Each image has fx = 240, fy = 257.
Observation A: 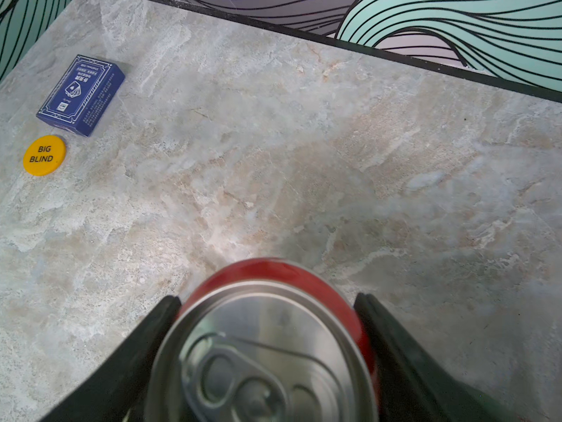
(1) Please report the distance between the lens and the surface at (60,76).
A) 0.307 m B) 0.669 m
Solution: A
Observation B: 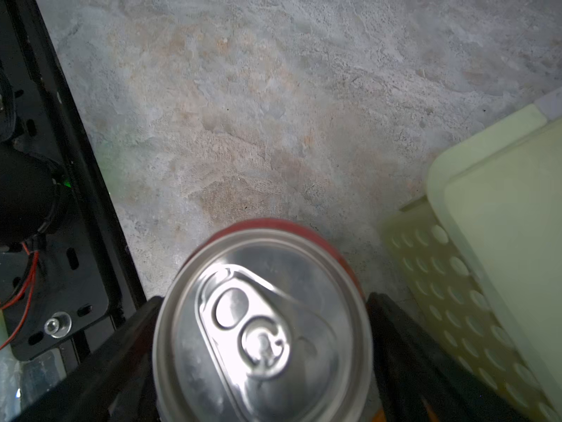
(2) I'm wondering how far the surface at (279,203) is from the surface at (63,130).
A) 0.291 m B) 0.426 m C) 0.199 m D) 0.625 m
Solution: C
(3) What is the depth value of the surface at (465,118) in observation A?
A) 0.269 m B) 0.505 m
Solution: A
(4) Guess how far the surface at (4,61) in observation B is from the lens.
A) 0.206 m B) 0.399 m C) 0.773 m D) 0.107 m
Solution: A
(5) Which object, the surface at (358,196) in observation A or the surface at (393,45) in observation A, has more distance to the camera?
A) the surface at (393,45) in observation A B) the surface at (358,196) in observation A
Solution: A
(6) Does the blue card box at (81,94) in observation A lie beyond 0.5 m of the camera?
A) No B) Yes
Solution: A
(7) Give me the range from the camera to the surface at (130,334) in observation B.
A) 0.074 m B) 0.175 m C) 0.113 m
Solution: A
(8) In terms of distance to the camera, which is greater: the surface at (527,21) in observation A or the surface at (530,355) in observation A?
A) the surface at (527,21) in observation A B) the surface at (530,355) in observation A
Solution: A
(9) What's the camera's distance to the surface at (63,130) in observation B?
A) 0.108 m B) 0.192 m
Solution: B
